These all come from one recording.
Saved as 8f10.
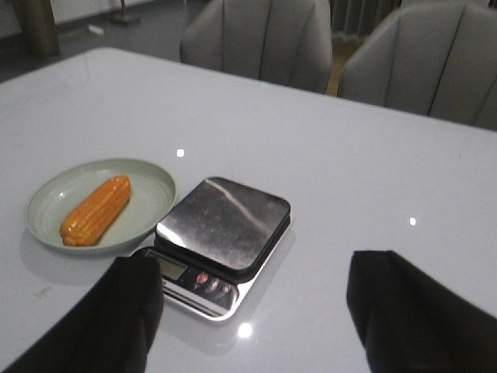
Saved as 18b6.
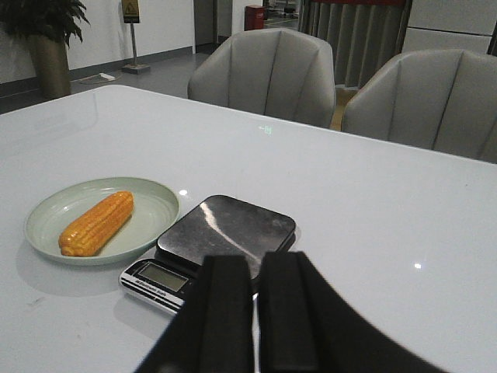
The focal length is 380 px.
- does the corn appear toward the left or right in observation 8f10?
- Left
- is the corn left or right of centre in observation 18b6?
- Left
